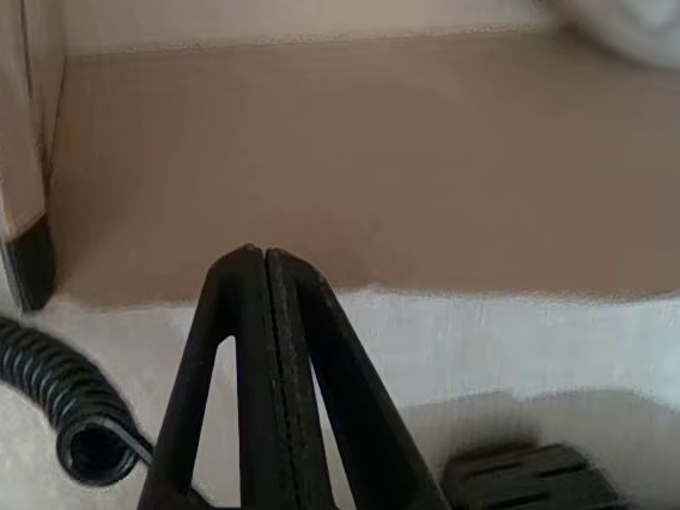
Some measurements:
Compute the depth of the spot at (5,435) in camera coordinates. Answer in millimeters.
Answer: 341 mm.
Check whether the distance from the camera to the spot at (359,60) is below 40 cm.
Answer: Yes.
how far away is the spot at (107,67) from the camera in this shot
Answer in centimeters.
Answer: 25 cm.
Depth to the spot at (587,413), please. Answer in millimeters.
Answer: 421 mm.
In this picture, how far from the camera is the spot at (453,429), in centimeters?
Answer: 40 cm.
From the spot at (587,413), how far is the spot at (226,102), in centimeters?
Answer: 27 cm.
